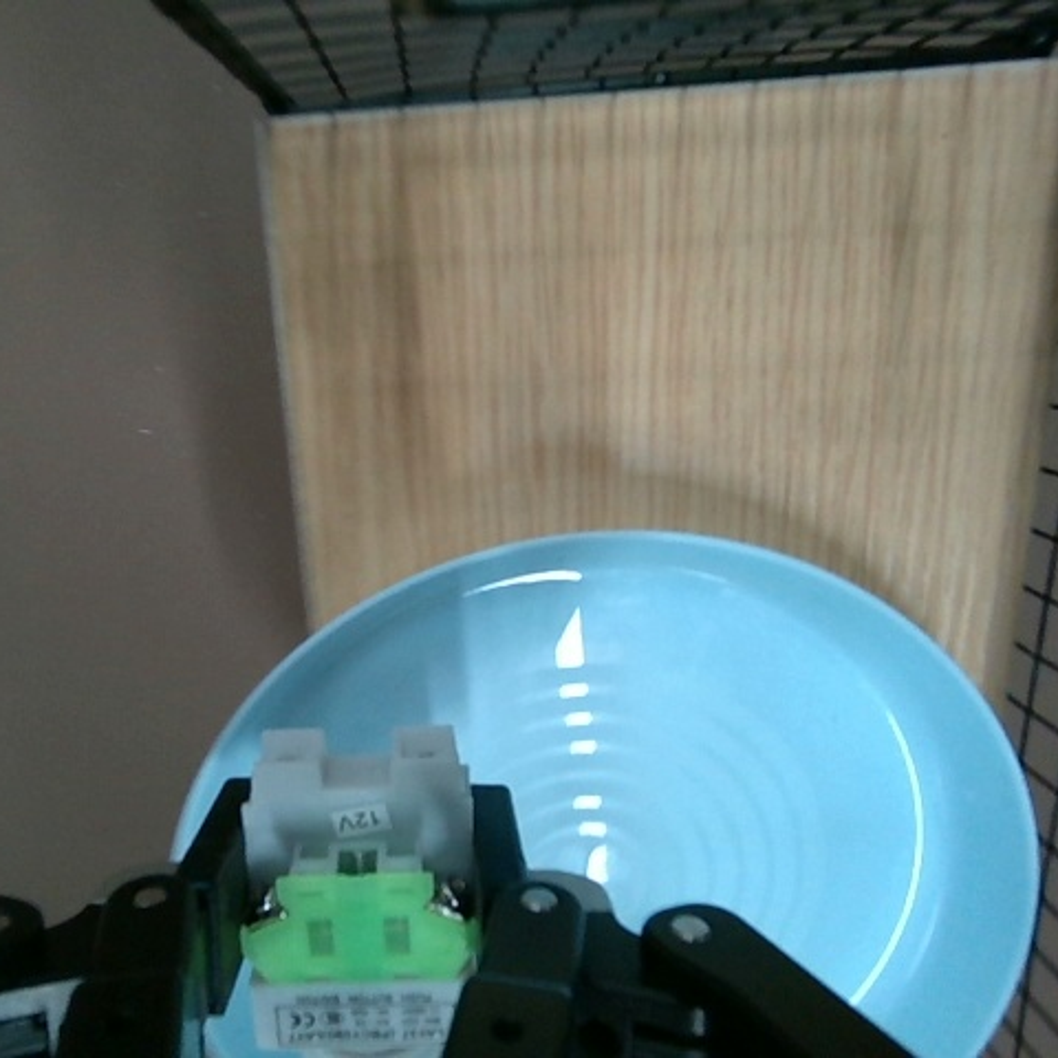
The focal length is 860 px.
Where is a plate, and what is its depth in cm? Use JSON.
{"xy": [713, 726], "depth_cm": 18.8}
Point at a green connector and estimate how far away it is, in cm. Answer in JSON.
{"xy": [347, 926], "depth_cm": 13.1}
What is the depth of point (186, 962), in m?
0.104
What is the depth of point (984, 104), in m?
0.157
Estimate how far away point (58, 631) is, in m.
0.354
